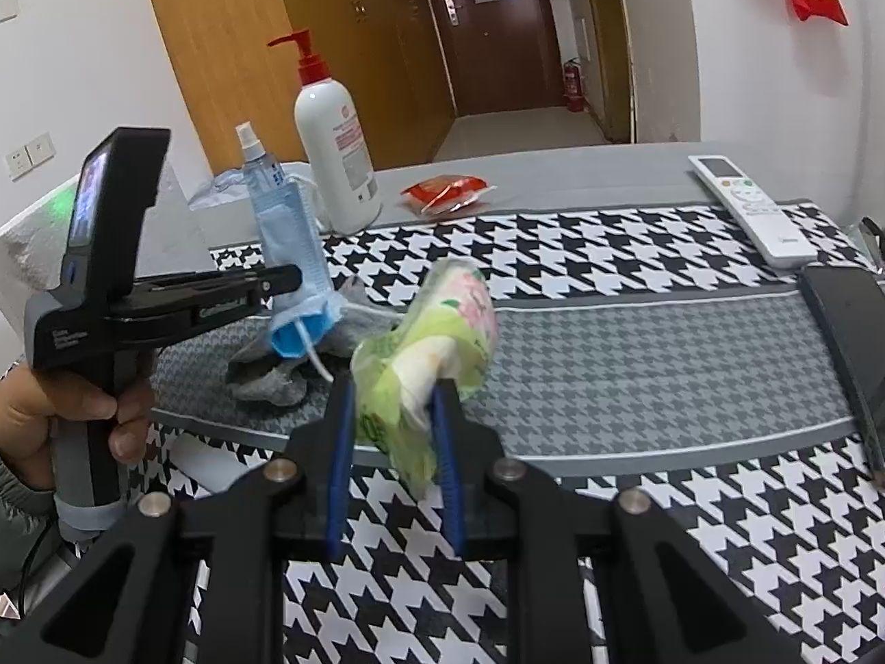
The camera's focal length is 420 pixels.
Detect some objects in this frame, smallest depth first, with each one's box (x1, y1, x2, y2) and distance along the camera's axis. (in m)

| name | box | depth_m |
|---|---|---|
| gray cloth | [224, 278, 393, 409] | 0.250 |
| white pump bottle | [270, 29, 381, 235] | 0.345 |
| red snack packet | [401, 175, 493, 218] | 0.366 |
| red fire extinguisher | [563, 59, 586, 112] | 3.032 |

